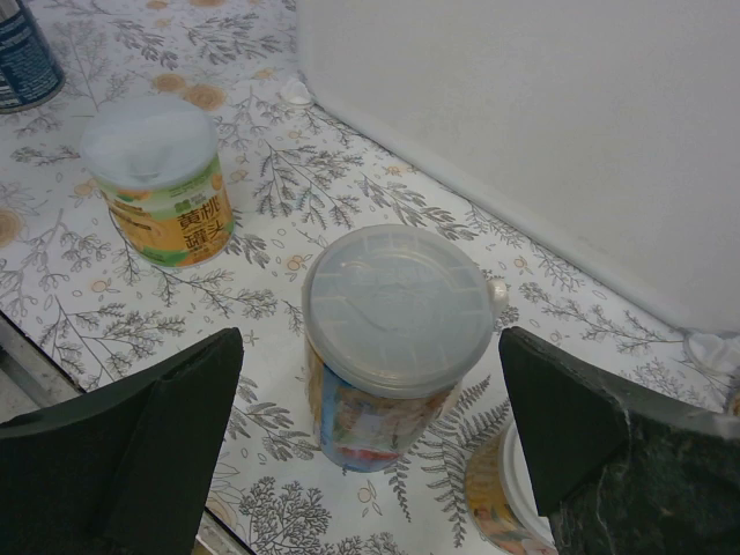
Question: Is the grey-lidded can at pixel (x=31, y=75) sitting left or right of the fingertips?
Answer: The answer is left.

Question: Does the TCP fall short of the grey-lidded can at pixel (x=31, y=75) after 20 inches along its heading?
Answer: no

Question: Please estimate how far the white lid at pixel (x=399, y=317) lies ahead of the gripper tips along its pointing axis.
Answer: About 5 millimeters.

